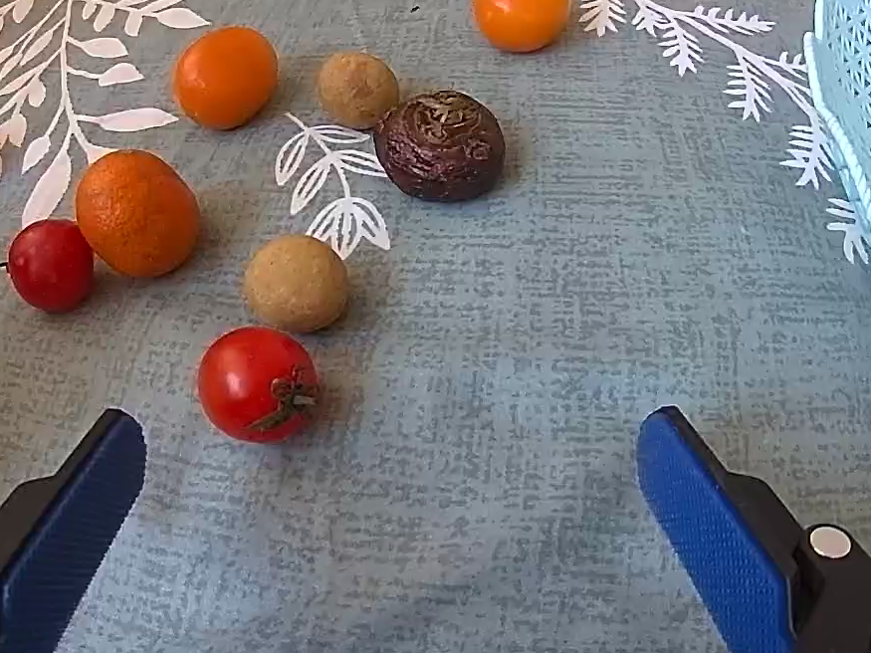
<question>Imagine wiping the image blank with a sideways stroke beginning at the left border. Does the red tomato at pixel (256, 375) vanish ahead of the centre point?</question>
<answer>Yes</answer>
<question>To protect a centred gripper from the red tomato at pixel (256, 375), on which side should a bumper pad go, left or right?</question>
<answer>Left</answer>
